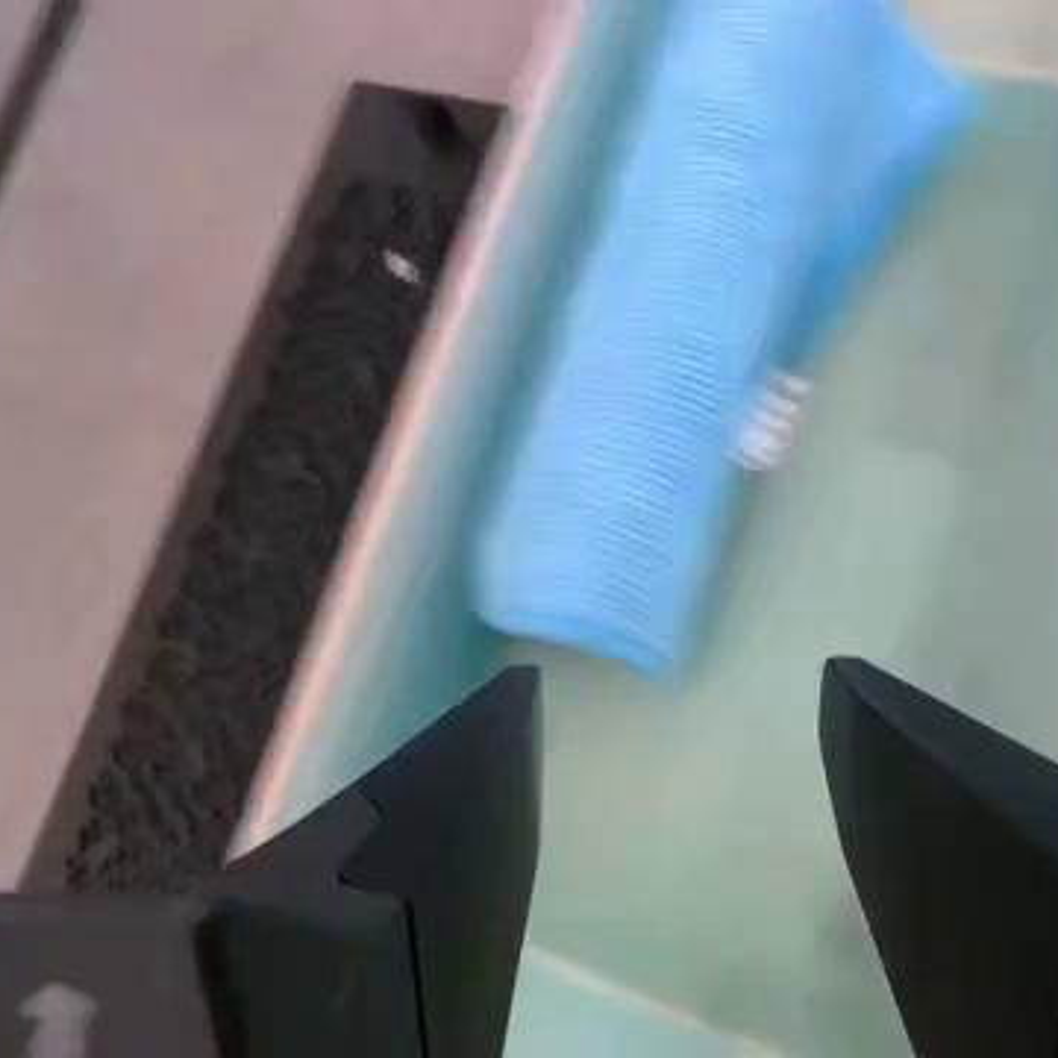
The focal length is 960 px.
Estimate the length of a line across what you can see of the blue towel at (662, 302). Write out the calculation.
Physical span ≈ 5.6 cm
Edge pixels: (579, 268), (804, 361)
Span in the image = √((804 − 579)² + (361 − 268)²) = 243 px
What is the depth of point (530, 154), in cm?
19.5
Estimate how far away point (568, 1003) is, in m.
0.213
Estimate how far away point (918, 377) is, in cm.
22.7
